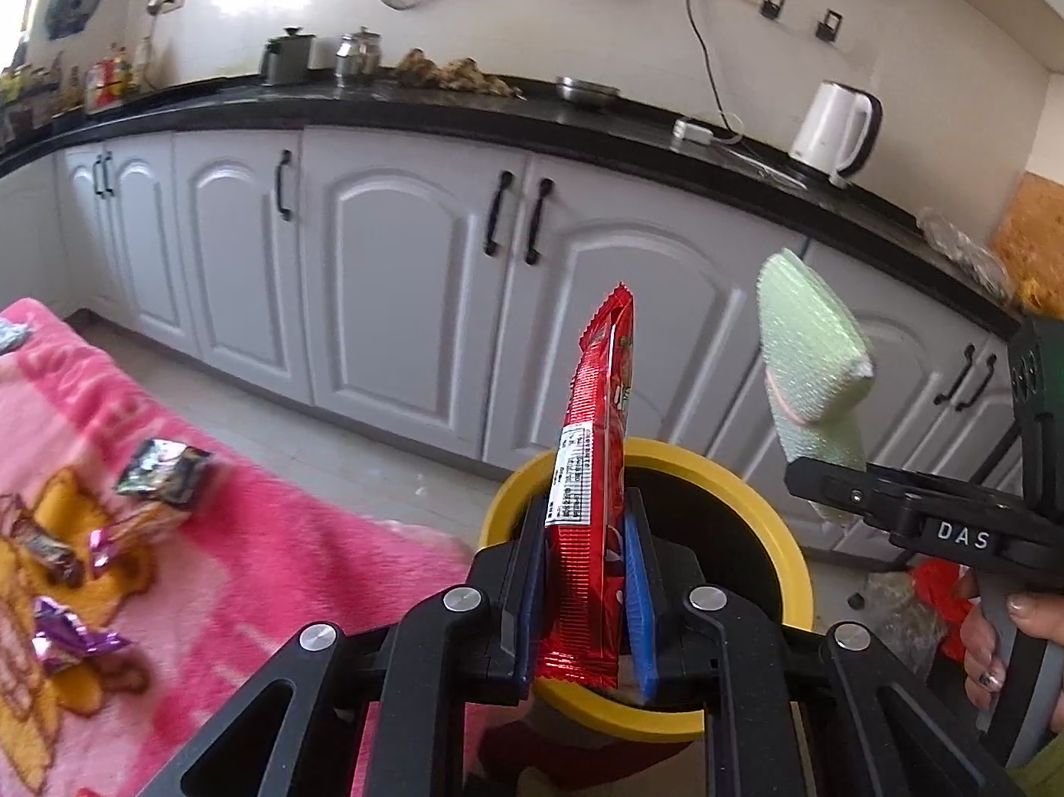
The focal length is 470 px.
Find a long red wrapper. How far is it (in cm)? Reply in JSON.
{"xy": [580, 642], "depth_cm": 9.1}
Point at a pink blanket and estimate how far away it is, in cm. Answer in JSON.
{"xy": [266, 563], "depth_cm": 20.9}
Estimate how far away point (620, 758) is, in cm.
42.9
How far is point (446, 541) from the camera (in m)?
0.279
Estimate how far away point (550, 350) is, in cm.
74.9
